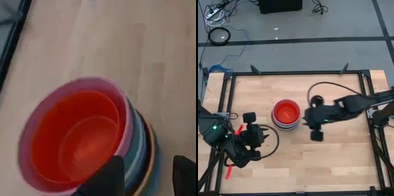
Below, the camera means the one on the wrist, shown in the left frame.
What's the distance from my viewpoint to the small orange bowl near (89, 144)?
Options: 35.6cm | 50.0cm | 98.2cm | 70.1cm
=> 35.6cm
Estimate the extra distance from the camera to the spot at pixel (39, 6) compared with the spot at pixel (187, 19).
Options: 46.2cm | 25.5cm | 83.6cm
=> 25.5cm
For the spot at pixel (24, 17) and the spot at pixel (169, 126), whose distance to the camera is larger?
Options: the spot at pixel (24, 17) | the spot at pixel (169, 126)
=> the spot at pixel (24, 17)
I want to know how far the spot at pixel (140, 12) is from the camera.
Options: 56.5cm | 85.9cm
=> 56.5cm
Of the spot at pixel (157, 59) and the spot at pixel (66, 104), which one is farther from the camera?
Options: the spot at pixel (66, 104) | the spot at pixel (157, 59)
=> the spot at pixel (157, 59)
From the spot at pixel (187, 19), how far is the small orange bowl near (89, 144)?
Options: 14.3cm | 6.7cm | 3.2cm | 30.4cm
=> 30.4cm
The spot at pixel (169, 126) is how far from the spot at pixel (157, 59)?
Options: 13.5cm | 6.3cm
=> 13.5cm
